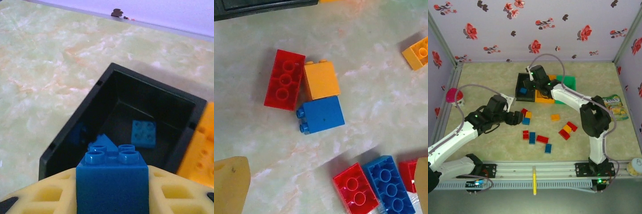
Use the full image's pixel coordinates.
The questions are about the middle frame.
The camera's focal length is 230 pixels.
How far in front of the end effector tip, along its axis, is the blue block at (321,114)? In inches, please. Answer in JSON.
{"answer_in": 4.7}
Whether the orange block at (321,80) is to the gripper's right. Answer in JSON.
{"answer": false}
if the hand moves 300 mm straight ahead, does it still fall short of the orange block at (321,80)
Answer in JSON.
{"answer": false}
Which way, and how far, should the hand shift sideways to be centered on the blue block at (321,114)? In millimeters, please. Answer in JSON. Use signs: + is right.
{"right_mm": -12}
